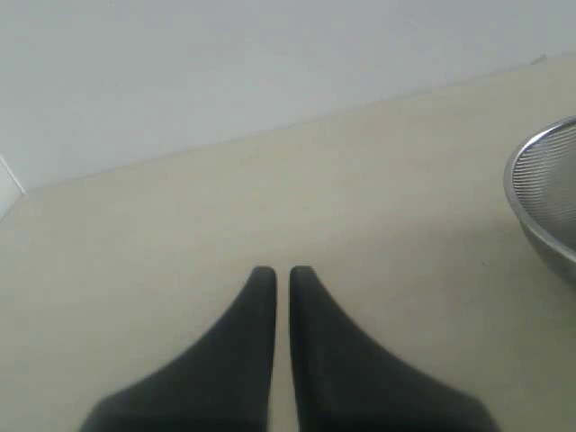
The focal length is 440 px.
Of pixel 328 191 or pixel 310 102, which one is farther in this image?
pixel 310 102

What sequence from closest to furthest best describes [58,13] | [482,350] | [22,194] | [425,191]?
1. [482,350]
2. [425,191]
3. [58,13]
4. [22,194]

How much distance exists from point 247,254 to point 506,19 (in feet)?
1.675

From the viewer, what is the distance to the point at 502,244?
37.9 centimetres

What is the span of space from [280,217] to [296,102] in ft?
0.874

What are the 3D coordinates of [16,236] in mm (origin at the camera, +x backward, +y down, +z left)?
(-637, 57, 384)

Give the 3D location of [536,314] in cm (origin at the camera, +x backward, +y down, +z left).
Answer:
(-31.4, 8.3, -17.6)

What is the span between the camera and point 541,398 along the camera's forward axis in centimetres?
26.6

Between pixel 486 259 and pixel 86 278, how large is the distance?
0.411 meters

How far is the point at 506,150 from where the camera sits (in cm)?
49.6

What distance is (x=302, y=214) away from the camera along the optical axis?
494mm

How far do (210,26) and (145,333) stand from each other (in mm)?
432

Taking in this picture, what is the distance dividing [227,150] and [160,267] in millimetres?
268

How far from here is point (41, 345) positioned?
1.395 feet

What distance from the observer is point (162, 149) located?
2.426 feet

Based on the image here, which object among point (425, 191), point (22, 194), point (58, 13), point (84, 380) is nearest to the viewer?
point (84, 380)

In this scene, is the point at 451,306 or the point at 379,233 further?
the point at 379,233

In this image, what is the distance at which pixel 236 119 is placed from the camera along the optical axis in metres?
0.715

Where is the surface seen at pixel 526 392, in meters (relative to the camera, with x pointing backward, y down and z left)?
(-0.271, 0.119, -0.146)

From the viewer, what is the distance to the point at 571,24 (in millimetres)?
652

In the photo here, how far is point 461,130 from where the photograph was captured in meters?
0.559

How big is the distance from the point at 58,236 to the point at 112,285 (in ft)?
0.596

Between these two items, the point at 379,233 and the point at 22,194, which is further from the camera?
the point at 22,194
